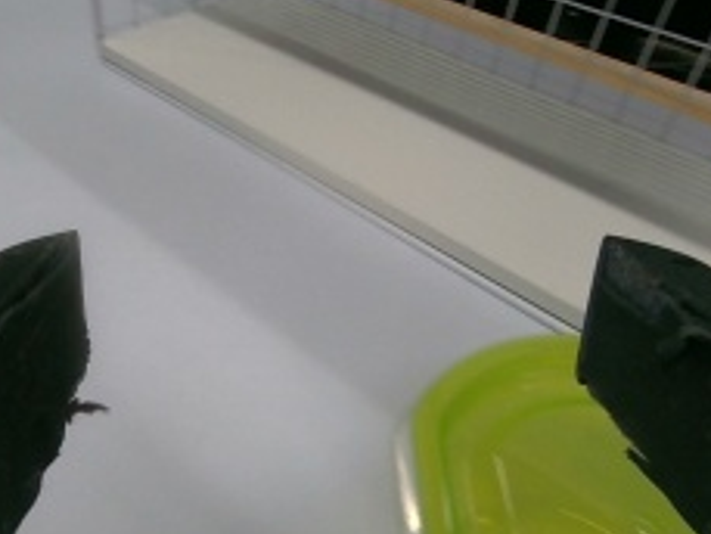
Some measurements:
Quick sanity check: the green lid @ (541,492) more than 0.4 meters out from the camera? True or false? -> False.
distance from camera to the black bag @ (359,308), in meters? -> The camera can't see the black bag from here.
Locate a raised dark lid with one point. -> I can't tell, because I don't see any raised dark lid.
